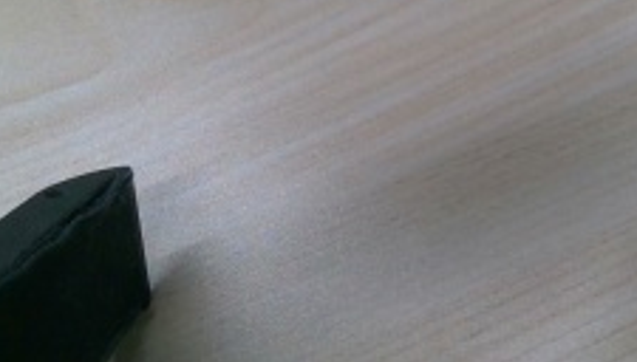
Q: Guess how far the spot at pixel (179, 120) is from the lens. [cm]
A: Roughly 11.6cm.
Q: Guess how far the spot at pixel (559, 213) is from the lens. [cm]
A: Roughly 10.0cm.
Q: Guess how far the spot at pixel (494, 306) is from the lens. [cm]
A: Roughly 9.6cm.
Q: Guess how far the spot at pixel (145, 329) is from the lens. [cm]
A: Roughly 10.1cm.
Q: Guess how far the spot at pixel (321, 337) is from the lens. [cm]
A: Roughly 9.7cm.
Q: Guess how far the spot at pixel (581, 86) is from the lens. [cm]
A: Roughly 11.0cm.
